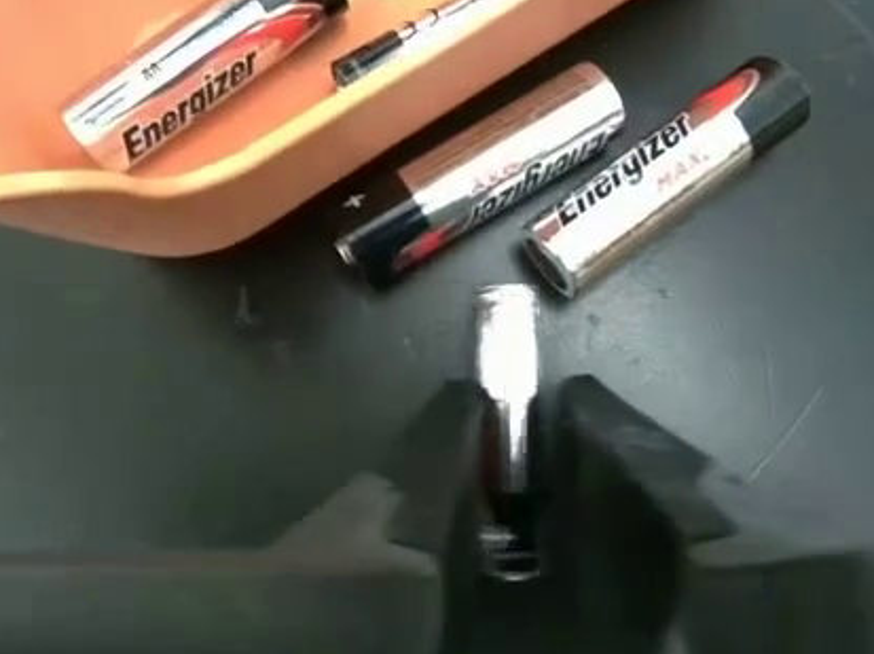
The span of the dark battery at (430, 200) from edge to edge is 1.4 centimetres.
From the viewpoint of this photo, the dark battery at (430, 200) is 11.0 centimetres away.
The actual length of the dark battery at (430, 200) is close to 5.2 centimetres.
